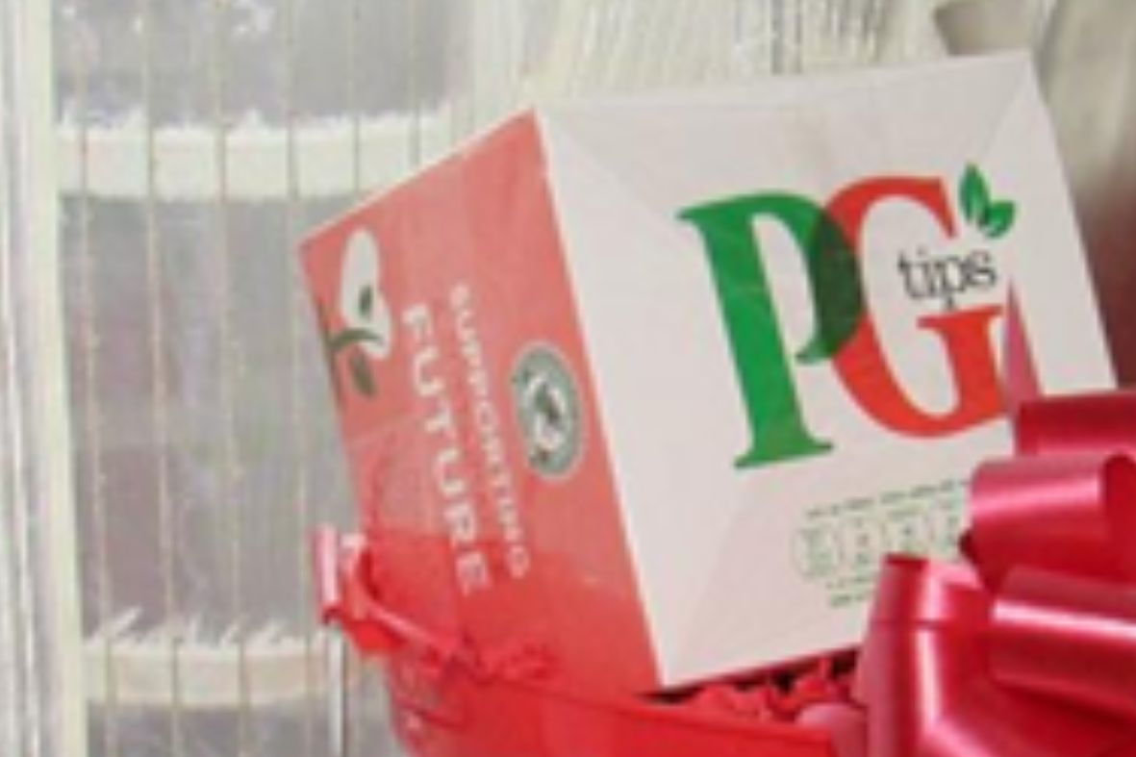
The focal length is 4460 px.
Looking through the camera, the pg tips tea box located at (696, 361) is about 71.0 centimeters away.
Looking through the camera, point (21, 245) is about 79.4 centimeters away.
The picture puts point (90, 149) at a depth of 81.5 centimeters.
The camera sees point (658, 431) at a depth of 70.4 centimeters.
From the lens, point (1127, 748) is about 68.0 centimeters away.
